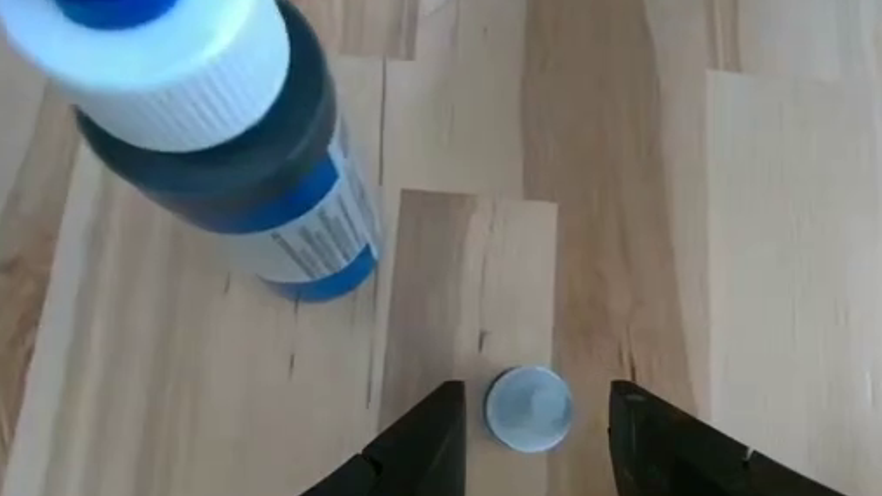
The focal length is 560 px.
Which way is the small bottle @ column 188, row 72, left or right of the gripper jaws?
left
